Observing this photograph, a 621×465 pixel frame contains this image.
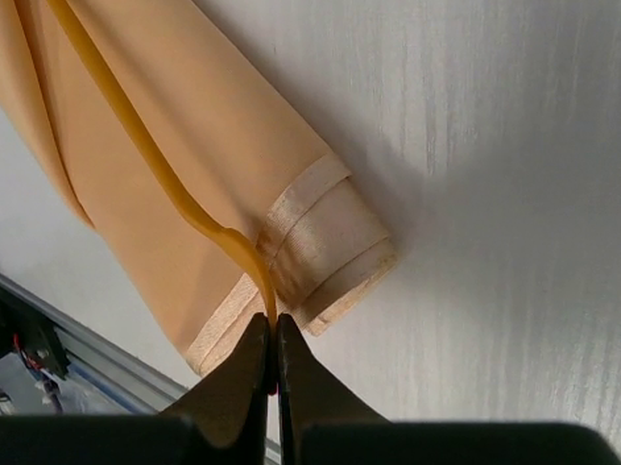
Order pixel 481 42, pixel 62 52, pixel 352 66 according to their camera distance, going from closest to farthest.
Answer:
pixel 481 42 → pixel 352 66 → pixel 62 52

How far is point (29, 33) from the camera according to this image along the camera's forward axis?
184mm

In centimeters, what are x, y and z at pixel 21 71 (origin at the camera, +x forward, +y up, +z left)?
(18.8, 6.0, 10.8)

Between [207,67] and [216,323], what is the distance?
0.260ft

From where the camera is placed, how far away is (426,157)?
13.1cm

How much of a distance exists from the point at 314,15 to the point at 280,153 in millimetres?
35

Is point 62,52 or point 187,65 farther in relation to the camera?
point 62,52

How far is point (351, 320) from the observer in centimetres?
17.8

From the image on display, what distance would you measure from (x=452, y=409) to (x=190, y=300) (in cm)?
9.4

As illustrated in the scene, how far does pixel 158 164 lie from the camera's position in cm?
15.5

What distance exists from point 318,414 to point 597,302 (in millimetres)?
80

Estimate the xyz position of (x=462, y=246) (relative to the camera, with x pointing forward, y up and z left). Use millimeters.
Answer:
(137, -4, -39)

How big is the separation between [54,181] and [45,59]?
4.7 centimetres

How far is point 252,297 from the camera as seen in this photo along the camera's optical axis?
0.506 ft

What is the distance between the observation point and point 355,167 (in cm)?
14.6

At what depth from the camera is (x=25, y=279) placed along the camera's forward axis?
40.8 centimetres

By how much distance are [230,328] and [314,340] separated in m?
0.044

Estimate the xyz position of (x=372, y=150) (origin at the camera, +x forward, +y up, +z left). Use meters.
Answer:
(0.140, 0.022, -0.016)

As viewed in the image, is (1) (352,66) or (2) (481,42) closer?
(2) (481,42)

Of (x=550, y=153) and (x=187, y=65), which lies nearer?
(x=550, y=153)

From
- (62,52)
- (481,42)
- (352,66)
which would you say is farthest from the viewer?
(62,52)

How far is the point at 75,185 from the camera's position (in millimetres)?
202

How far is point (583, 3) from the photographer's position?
9.7cm
